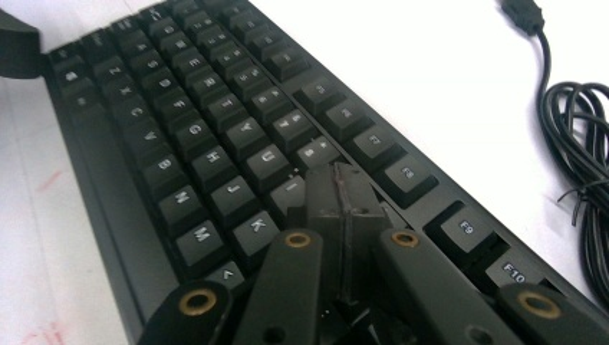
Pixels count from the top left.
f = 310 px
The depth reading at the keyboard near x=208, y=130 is 140 mm.
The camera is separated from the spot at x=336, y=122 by 136 mm.
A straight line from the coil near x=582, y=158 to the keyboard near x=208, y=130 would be 164 mm long.
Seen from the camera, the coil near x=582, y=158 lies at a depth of 134 mm.
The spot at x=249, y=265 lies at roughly 109 mm from the camera.
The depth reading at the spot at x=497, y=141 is 152 mm.
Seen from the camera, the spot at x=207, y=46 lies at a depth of 170 mm.
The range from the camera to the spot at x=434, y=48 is 189 mm.
